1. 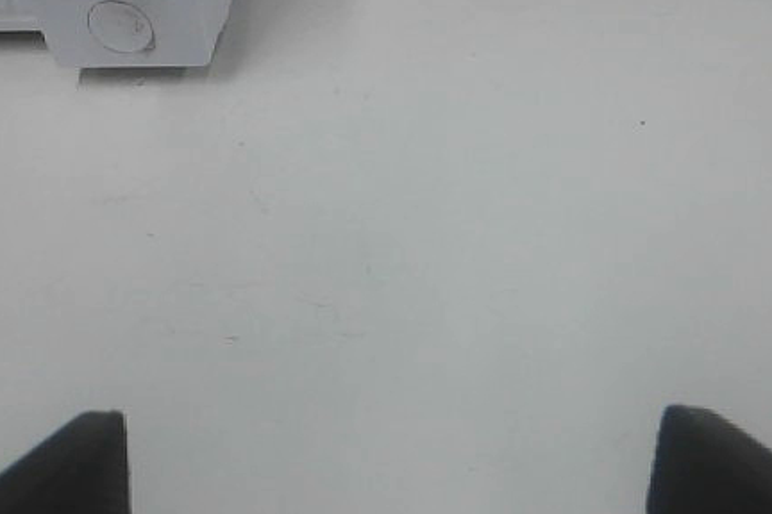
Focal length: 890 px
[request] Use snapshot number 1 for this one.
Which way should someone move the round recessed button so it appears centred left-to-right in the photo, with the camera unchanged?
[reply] right
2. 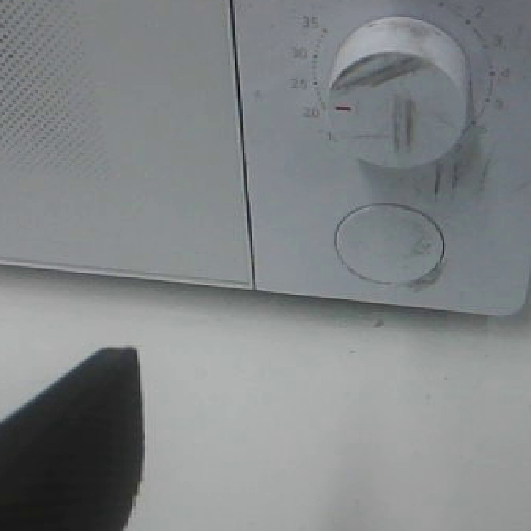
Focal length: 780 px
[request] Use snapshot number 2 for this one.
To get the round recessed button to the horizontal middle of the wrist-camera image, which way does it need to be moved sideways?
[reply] left
